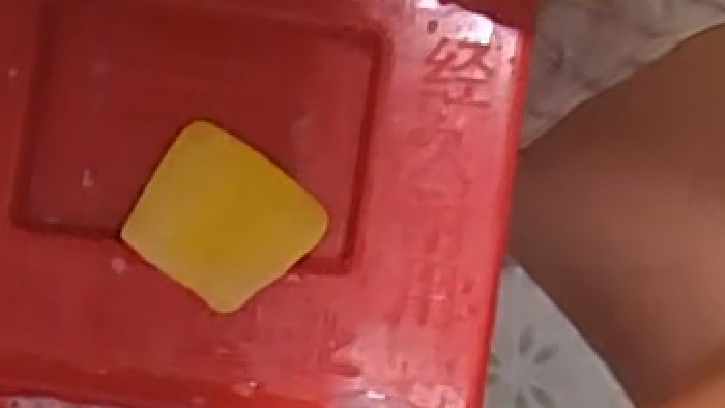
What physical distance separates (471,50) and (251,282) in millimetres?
97

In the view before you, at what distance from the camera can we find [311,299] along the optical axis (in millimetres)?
355

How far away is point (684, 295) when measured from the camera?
425 mm

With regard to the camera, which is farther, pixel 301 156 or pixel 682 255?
pixel 682 255

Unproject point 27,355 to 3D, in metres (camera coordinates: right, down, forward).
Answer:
(-0.103, 0.047, 0.347)

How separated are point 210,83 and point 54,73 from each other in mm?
50

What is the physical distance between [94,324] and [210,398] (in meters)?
0.043

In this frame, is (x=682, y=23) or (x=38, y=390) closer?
(x=38, y=390)

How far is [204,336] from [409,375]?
2.50 inches

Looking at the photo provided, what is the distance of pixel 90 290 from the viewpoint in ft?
1.154

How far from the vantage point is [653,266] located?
43.3 cm

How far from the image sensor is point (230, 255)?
0.350 m

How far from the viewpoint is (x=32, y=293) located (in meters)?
0.351

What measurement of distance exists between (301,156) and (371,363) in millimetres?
69

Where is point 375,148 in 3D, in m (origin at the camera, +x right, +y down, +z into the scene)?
(0.004, -0.017, 0.362)

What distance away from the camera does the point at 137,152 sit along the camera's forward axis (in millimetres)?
367

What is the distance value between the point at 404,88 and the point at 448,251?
52mm

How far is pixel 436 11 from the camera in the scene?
360 mm

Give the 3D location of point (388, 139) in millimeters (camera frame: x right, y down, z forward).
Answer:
(8, -20, 361)

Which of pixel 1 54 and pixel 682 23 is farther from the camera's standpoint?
pixel 682 23

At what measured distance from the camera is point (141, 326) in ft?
1.148
